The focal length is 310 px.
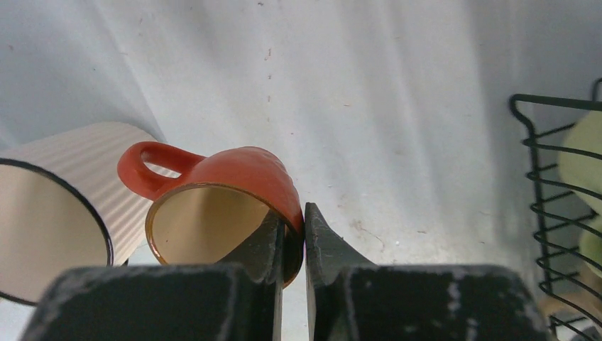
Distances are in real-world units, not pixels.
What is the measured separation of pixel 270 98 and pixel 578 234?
10.99 inches

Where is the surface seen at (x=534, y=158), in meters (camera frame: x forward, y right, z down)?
(0.230, 0.176, -0.010)

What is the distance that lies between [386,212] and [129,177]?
0.197 m

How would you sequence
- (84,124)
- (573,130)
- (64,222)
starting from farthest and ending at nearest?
(84,124), (573,130), (64,222)

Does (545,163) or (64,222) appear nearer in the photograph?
(64,222)

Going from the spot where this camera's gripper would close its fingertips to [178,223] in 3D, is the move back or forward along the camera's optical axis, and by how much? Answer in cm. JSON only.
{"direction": "back", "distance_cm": 1.8}

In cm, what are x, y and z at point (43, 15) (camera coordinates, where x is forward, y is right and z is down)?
(20.3, -17.3, -10.4)

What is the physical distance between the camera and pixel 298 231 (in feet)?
0.333

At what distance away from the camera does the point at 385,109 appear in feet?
0.728

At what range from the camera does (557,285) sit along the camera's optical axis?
0.892 ft

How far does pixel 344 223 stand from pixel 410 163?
73 millimetres

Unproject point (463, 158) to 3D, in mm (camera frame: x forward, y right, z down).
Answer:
(235, 124, -10)

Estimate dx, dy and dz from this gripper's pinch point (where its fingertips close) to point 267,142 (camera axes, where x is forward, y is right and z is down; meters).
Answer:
(0.084, -0.025, -0.040)

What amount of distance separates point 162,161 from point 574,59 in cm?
26.7

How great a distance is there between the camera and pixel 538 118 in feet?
0.727

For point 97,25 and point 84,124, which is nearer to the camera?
point 97,25

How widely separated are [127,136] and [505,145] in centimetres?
27.4

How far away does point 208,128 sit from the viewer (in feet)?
0.753

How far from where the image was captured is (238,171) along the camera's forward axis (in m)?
0.115

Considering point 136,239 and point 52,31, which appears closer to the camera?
point 136,239

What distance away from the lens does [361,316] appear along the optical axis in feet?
0.100

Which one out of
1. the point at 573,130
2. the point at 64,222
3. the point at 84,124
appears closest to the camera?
the point at 64,222

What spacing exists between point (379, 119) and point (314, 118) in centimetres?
4.8

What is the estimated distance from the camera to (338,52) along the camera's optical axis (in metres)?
0.208

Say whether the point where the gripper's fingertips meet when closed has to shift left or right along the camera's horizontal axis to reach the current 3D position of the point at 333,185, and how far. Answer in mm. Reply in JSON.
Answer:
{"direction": "right", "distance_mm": 26}

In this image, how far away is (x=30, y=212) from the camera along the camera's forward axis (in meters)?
0.173

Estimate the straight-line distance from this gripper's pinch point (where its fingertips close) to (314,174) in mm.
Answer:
94
